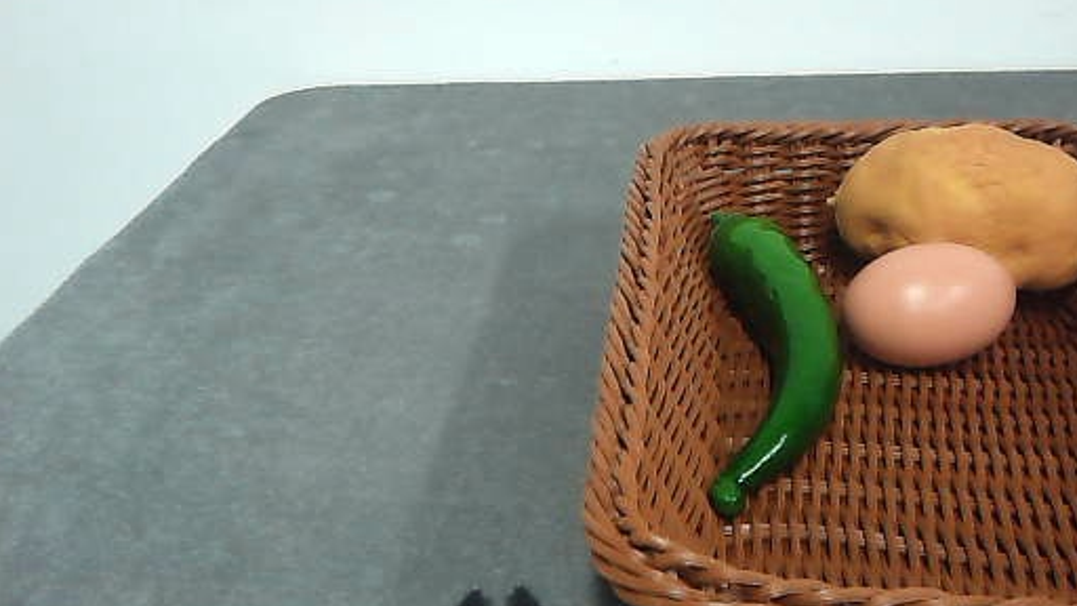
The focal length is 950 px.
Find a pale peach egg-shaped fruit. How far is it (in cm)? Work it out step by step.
Position in the image: (926, 299)
Edge pixels: (928, 245), (928, 367)
Size in pixels = 367 − 245 = 122 px
Physical size ≈ 4.3 cm
Depth = focal length × physical size ÷ size in pixels = 950 × 4.3 ÷ 122 = 33.5 cm
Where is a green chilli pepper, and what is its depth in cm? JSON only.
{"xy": [783, 348], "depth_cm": 32.8}
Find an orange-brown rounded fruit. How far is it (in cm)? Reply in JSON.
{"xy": [970, 196], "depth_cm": 35.1}
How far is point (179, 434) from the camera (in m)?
0.363
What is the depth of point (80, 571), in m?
0.303
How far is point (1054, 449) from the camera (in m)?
0.309
